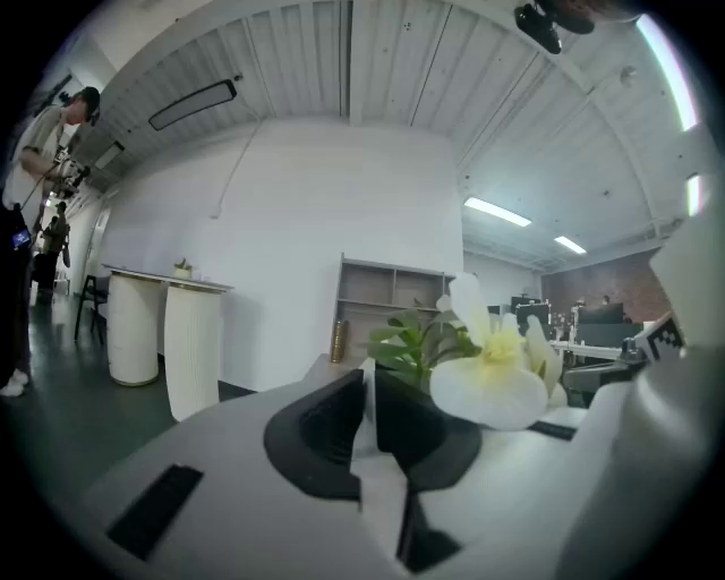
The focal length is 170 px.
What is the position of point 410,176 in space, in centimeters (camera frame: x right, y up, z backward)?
(38.0, 93.5, -123.6)

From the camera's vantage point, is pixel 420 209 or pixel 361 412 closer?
pixel 361 412

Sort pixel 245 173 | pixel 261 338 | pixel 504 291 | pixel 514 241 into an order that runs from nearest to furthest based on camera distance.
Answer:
1. pixel 261 338
2. pixel 245 173
3. pixel 514 241
4. pixel 504 291

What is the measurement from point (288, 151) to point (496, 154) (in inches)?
91.93

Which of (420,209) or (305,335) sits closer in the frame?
(305,335)

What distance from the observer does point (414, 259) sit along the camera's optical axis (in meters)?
1.14

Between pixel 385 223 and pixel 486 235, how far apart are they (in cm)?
331.8

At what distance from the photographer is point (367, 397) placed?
4.03 inches

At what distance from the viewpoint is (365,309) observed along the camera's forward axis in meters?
1.05

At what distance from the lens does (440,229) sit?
119.2cm

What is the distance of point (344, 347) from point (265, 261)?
30.41 inches

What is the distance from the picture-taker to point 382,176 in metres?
1.21

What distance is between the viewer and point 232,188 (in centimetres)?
109.7

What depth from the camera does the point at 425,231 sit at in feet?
3.86

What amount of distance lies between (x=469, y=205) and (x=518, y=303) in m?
3.35

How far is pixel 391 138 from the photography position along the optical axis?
4.213 feet

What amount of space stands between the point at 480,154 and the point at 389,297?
2.17 metres

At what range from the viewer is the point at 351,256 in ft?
3.62

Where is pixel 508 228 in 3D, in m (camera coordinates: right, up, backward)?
(2.935, 1.251, -2.786)

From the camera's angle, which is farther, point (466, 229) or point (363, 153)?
point (466, 229)

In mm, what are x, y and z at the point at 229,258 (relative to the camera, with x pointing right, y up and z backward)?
(-965, 218, -1029)

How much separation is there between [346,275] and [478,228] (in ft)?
11.07

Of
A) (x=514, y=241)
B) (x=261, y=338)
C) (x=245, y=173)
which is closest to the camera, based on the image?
(x=261, y=338)
